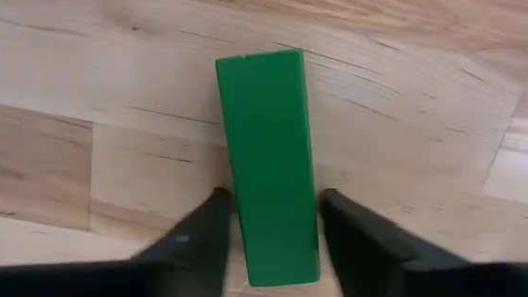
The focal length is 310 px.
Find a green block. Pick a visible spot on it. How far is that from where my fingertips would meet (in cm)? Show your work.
Where the fingertips would meet: pixel (284, 200), depth ~ 10.9 cm
Green block: pixel (261, 78), depth ~ 8.1 cm
Forward = object depth - fingertip depth = 8.1 - 10.9 = -2.8 cm
Right of the fingertips ~ -0.9 cm
Down from the fingertips ~ -3.7 cm
Total distance = sqrt(forward**2 + right**2 + down**2) = sqrt((-2.8)**2 + (-0.9)**2 + (-3.7)**2) = 4.7 cm
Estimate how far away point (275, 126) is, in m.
0.084
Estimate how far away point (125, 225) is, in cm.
10.6
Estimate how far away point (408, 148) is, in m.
0.098
